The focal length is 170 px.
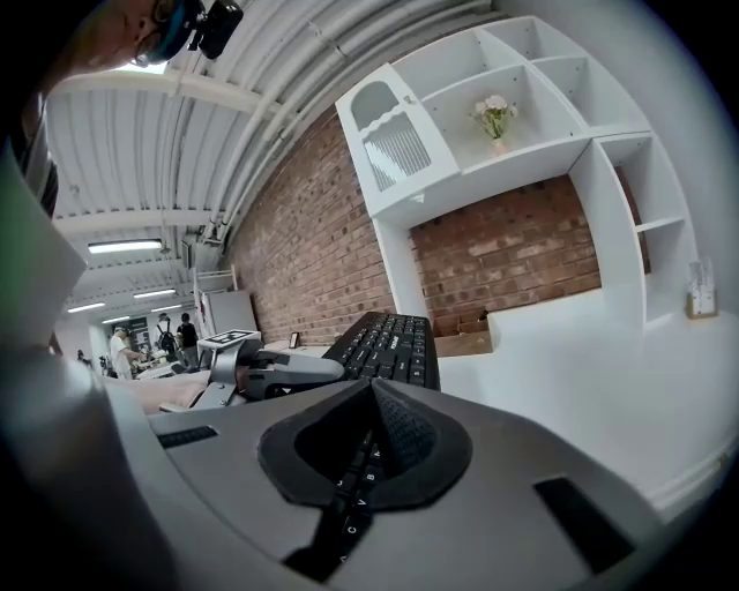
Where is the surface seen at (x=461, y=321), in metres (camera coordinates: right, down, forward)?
(0.327, 0.102, 0.598)

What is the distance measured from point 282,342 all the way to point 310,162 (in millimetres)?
1706

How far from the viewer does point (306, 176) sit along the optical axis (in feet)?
3.906

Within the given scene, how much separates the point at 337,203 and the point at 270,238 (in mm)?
995

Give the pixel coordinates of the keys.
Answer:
(388, 342)

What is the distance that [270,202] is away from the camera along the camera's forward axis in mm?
1557

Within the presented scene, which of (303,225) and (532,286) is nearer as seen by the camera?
(532,286)

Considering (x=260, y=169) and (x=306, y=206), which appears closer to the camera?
(x=306, y=206)

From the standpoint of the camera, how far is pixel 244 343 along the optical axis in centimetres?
17.3

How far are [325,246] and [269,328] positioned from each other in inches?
55.09

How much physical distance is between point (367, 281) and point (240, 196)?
78.23 inches

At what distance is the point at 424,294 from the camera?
820 mm

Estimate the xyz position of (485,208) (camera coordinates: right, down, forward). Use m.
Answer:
(0.470, -0.356, 0.611)

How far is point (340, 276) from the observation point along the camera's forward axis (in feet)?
3.678

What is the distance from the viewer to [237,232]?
7.546ft

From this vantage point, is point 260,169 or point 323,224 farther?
point 260,169

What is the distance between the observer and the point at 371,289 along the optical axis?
0.993m

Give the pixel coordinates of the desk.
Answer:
(601, 382)

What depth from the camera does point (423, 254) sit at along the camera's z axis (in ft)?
2.611
